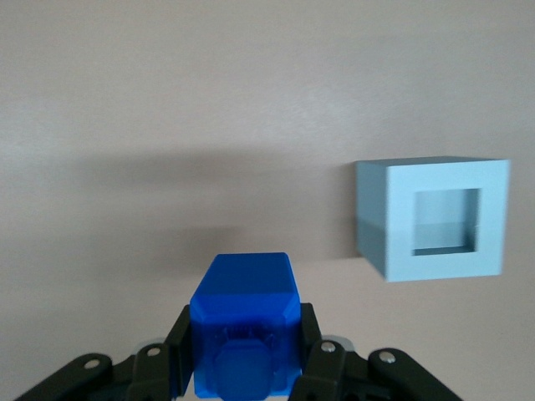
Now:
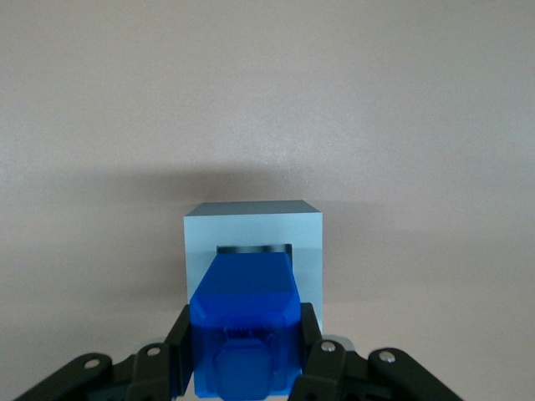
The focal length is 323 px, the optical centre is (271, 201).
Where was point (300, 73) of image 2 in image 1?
[449, 34]
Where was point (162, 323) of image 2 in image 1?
[317, 271]
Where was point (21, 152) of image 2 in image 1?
[194, 118]
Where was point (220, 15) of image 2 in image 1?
out of view
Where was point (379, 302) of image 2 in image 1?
[510, 248]
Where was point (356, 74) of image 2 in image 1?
[502, 33]
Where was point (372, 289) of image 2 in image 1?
[505, 236]
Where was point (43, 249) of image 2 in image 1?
[213, 207]
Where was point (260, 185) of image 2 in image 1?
[409, 142]
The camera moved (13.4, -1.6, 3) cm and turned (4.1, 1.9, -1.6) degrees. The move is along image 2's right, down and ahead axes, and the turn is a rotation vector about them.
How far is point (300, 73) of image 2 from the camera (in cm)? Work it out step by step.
Same point in image 1: (449, 34)
Lens distortion: small
Without the rotation = (449, 34) rotated by (-4.1, -1.9, 1.6) degrees = (434, 69)
Parallax in x = 434 − 300 = 134 px
Pixels from centre = 434 − 271 = 163 px
Depth = (focal length × move right − pixels from centre × move ahead) / parallax = (323 × 13.4 − 163 × 3) / 134 = (4328.2 − 489) / 134 = 3839.2 / 134 = 28.7 cm
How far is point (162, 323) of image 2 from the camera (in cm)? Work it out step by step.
Same point in image 1: (317, 271)
Lens distortion: small
Without the rotation = (317, 271) rotated by (-4.1, -1.9, 1.6) degrees = (305, 296)
Parallax in x = 305 − 162 = 143 px
Pixels from centre = 305 − 271 = 34 px
Depth = (focal length × move right − pixels from centre × move ahead) / parallax = (323 × 13.4 − 34 × 3) / 143 = (4328.2 − 102) / 143 = 4226.2 / 143 = 29.6 cm
